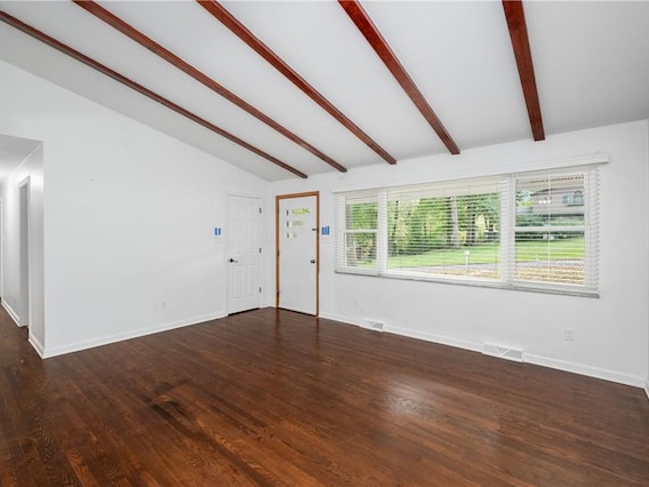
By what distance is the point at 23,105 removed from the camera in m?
3.27

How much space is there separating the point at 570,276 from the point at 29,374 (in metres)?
5.58

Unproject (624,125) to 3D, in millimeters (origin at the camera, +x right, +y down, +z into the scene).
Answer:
(2780, -1100, 3075)

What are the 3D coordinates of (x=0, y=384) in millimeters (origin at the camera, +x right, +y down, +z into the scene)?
(-3019, 1314, 2790)

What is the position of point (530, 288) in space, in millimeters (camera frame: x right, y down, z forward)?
(2225, 489, 3532)

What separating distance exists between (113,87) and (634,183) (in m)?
5.37

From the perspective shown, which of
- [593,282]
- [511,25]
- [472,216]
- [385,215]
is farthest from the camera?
[385,215]

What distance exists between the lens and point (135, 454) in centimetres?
196

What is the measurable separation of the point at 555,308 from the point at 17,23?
5.70 metres

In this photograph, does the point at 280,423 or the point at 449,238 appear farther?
the point at 449,238

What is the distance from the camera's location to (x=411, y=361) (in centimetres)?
354

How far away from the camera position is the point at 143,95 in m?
3.55

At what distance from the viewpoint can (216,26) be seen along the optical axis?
2434 millimetres

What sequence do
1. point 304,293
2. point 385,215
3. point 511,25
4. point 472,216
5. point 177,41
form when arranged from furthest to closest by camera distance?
1. point 304,293
2. point 385,215
3. point 472,216
4. point 177,41
5. point 511,25

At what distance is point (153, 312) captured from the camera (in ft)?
14.4

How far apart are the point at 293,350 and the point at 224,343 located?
36.8 inches

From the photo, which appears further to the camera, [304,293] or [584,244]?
[304,293]

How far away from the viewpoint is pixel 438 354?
375 centimetres

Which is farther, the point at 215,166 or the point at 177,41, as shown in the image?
the point at 215,166

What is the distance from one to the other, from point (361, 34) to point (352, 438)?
2.90 m

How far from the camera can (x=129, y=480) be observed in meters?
1.74

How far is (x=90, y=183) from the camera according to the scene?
3785 mm

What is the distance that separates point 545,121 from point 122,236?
5.03 m
